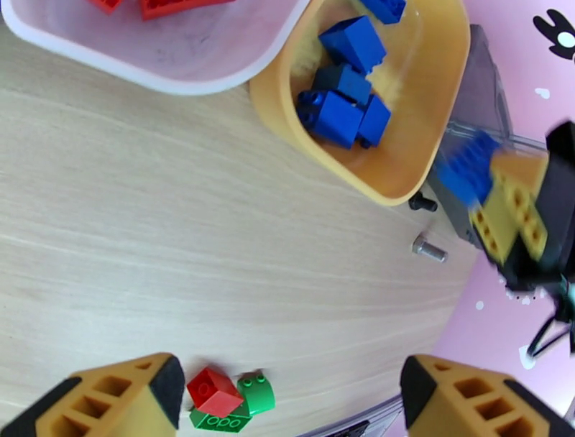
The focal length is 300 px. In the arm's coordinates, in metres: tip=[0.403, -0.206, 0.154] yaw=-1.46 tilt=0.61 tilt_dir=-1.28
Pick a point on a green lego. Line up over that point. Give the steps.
Green lego: pixel (254, 386)
Going straight down, the gripper lands at: (174, 232)
Error right in the picture: about 0.045 m
Error up in the picture: about -0.181 m
Picture right, in the arm's axes = (cos(yaw), sin(yaw)) = (cos(-1.46), sin(-1.46)) = (0.111, -0.994)
Picture up, in the arm's axes = (-sin(yaw), cos(yaw)) = (0.994, 0.111)
Move = error right * picture right + error up * picture up = 0.045 * (0.111, -0.994) + (-0.181) * (0.994, 0.111) = (-0.175, -0.065) m
Goal = tip + move = (0.403, -0.206) + (-0.175, -0.065) = (0.228, -0.271) m
Distance to move = sqrt((-0.175)^2 + (-0.065)^2) = 0.187 m
Lined up to begin with (within 0.02 m)? 0.187 >= 0.02, so no
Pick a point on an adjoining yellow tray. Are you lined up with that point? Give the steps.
Adjoining yellow tray: pixel (417, 77)
Going straight down, the gripper lands at: (174, 232)
Error right in the picture: about 0.233 m
Error up in the picture: about 0.122 m
Picture right, in the arm's axes = (cos(yaw), sin(yaw)) = (cos(-1.46), sin(-1.46)) = (0.111, -0.994)
Picture up, in the arm's axes = (-sin(yaw), cos(yaw)) = (0.994, 0.111)
Move = error right * picture right + error up * picture up = 0.233 * (0.111, -0.994) + 0.122 * (0.994, 0.111) = (0.147, -0.218) m
Goal = tip + move = (0.403, -0.206) + (0.147, -0.218) = (0.550, -0.424) m
Distance to move = sqrt(0.147^2 + (-0.218)^2) = 0.263 m
Lined up (within 0.02 m)? 0.263 >= 0.02, so no
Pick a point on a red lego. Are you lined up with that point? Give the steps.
Red lego: pixel (214, 394)
Going straight down, the gripper lands at: (174, 232)
Error right in the picture: about -0.003 m
Error up in the picture: about -0.144 m
Picture right, in the arm's axes = (cos(yaw), sin(yaw)) = (cos(-1.46), sin(-1.46)) = (0.111, -0.994)
Picture up, in the arm's axes = (-sin(yaw), cos(yaw)) = (0.994, 0.111)
Move = error right * picture right + error up * picture up = -0.003 * (0.111, -0.994) + (-0.144) * (0.994, 0.111) = (-0.143, -0.013) m
Goal = tip + move = (0.403, -0.206) + (-0.143, -0.013) = (0.260, -0.219) m
Distance to move = sqrt((-0.143)^2 + (-0.013)^2) = 0.144 m
Lined up (within 0.02 m)? 0.144 >= 0.02, so no
